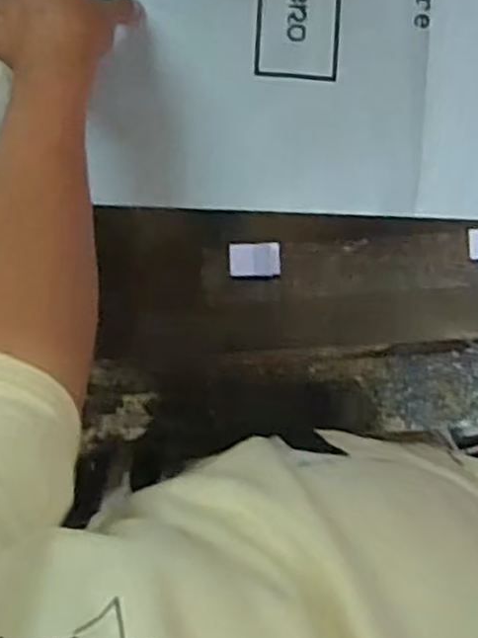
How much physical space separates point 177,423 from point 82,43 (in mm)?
331

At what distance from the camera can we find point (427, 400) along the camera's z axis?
648mm

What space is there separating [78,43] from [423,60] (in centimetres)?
29.8

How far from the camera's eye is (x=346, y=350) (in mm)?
633

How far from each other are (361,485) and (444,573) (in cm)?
8.8

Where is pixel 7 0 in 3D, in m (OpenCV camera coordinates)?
(-0.168, -0.232, 0.500)

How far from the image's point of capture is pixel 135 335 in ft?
2.04

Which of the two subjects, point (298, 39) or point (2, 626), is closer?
point (2, 626)

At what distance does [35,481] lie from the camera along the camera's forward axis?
1.155 feet

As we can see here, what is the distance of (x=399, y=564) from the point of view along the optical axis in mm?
327

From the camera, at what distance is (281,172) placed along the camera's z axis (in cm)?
60.9

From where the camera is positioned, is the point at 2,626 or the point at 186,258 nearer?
the point at 2,626

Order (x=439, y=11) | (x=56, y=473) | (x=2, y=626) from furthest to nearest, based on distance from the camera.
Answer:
(x=439, y=11)
(x=56, y=473)
(x=2, y=626)

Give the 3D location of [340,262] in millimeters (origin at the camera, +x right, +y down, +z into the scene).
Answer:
(90, -52, 620)

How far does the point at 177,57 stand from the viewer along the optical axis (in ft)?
1.93

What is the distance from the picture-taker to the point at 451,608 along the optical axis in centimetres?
30.0

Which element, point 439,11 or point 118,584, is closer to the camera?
point 118,584

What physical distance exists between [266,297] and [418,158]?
18.0cm

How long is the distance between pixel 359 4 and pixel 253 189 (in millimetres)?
184

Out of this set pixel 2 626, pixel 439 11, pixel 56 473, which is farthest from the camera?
pixel 439 11

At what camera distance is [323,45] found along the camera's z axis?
0.59 meters

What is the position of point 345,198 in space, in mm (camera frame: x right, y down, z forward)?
(94, -108, 614)

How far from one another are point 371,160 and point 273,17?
0.491 ft
